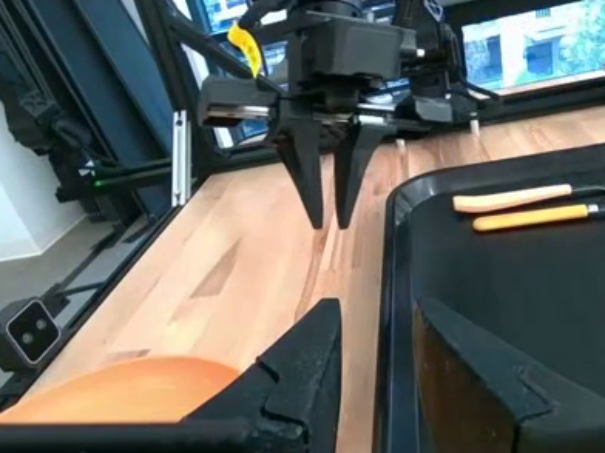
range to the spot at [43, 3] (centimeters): 261.9
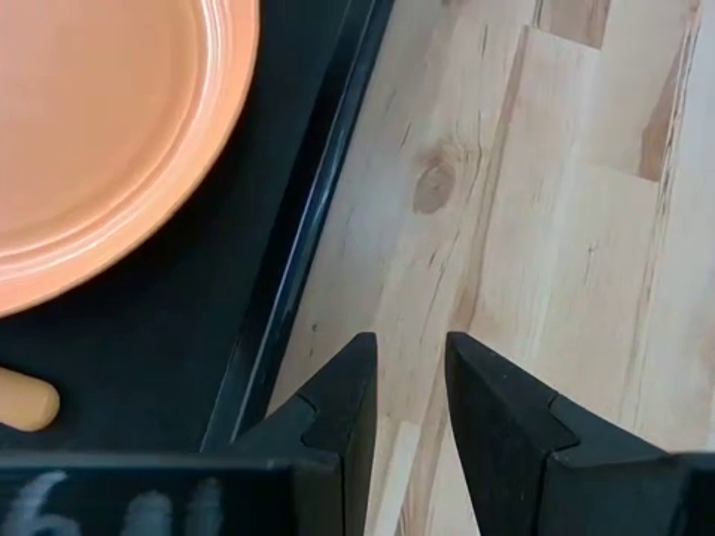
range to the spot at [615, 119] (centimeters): 24.4
